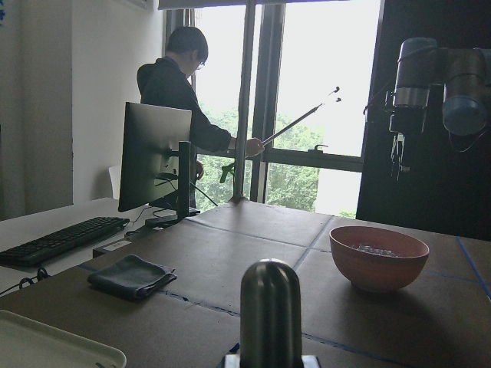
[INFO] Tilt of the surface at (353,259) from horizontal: 84°
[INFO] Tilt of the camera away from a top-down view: 80°
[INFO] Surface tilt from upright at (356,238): 25°
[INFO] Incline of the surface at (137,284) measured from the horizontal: 3°
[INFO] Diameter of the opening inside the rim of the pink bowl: 19.7 cm
